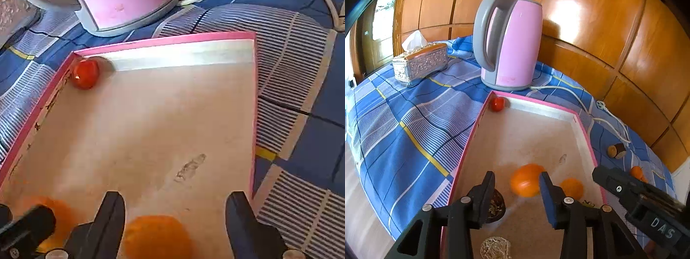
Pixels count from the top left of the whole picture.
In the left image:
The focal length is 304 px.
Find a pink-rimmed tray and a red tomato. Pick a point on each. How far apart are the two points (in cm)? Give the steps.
Pink-rimmed tray: at (160, 42), depth ≈ 26.5 cm
Red tomato: at (85, 73), depth ≈ 28.3 cm
Gap in the image plane ≈ 7.7 cm
Depth gap = 28.3 − 26.5 = 1.8 cm
Distance = √(gap in the image plane² + depth gap²) = √(7.7² + 1.8²) = 7.9 cm
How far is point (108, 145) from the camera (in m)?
0.237
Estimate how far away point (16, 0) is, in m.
0.449
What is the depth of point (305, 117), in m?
0.209
